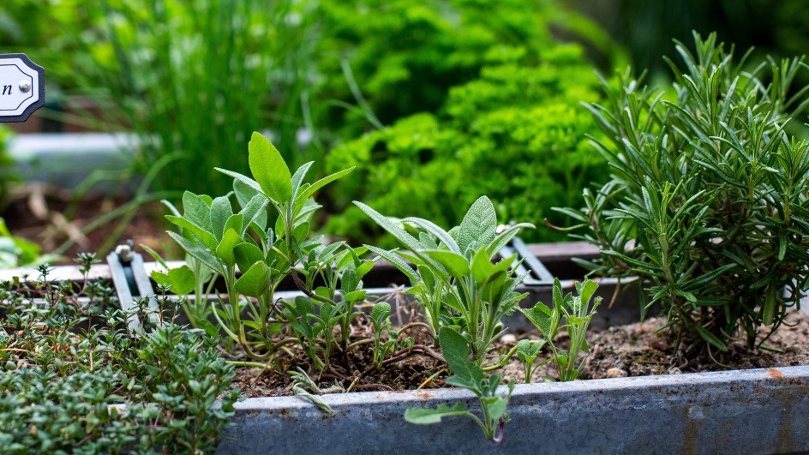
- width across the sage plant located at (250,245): 11.1 cm
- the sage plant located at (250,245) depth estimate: 86.7 cm
